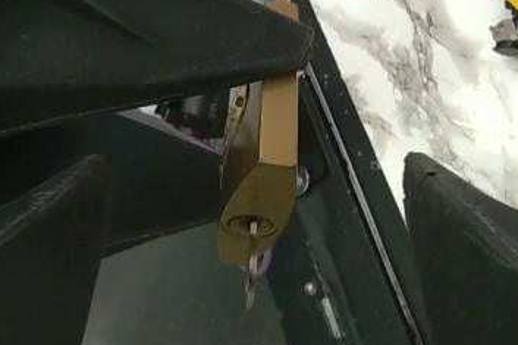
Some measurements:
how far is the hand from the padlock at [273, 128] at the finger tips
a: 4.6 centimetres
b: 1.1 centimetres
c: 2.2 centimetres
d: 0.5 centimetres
c
